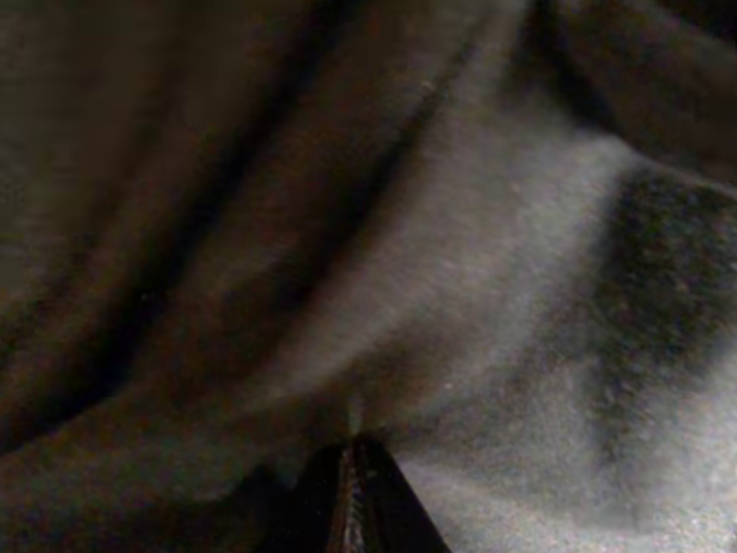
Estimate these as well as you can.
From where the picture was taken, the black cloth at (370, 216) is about 0.080 m away.
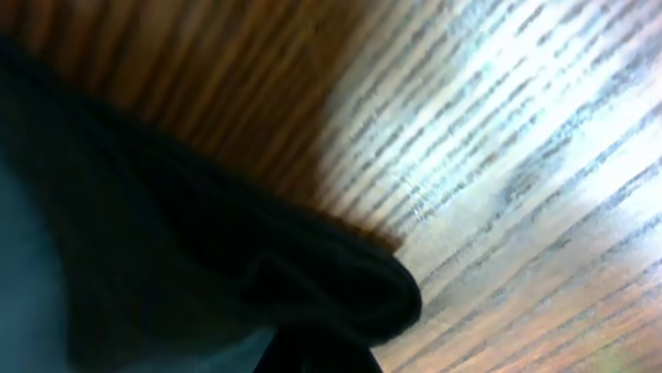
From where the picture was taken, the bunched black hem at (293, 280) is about 0.088 m away.
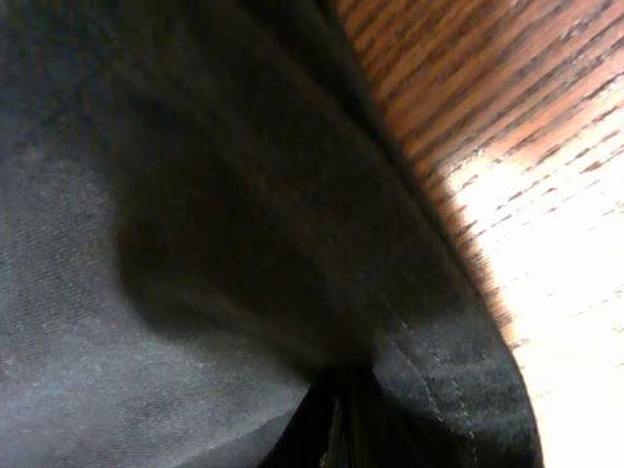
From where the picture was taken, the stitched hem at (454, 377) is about 0.086 m away.
